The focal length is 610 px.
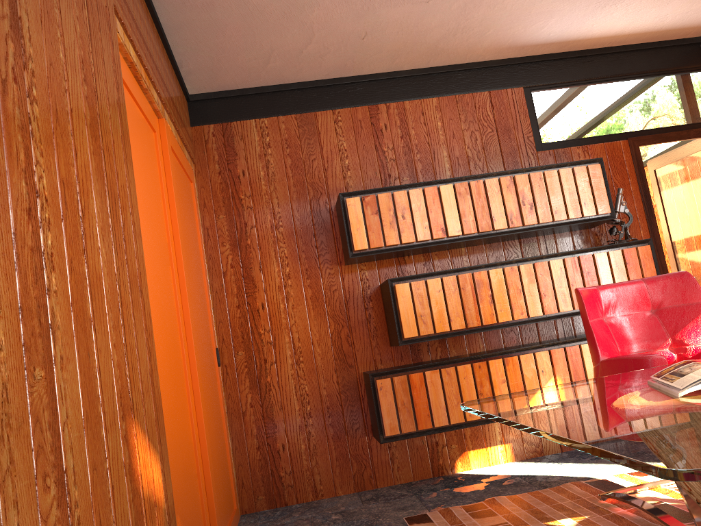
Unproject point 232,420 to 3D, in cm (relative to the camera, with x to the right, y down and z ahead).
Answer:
(-70, 94, 360)

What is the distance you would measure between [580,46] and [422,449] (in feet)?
9.33

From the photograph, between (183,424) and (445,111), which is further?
(445,111)

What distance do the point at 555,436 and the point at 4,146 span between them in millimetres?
1143

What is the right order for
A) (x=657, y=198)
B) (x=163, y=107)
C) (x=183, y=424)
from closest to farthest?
(x=183, y=424) < (x=163, y=107) < (x=657, y=198)

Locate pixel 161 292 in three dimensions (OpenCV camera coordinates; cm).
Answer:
(-75, 12, 241)

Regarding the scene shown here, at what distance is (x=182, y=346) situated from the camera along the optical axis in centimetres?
266

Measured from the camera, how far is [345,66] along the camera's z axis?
3.81 meters

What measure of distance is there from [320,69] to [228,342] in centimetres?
178

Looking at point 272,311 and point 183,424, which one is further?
point 272,311

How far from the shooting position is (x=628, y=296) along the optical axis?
9.29ft

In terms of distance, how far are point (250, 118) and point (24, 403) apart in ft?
10.3

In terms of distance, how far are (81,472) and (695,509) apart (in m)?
1.99

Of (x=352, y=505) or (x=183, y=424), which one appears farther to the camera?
(x=352, y=505)

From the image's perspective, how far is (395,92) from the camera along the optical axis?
13.1ft

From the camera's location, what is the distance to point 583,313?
8.72 feet

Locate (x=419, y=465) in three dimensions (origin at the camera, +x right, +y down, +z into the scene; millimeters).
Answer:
(420, 1223, 3670)

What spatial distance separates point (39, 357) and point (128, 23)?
1658 mm

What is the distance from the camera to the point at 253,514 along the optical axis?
3511mm

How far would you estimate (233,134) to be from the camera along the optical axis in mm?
3853

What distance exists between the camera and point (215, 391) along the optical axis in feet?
10.9

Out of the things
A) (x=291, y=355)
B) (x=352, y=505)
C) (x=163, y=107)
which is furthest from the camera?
(x=291, y=355)

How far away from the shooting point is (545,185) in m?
3.69
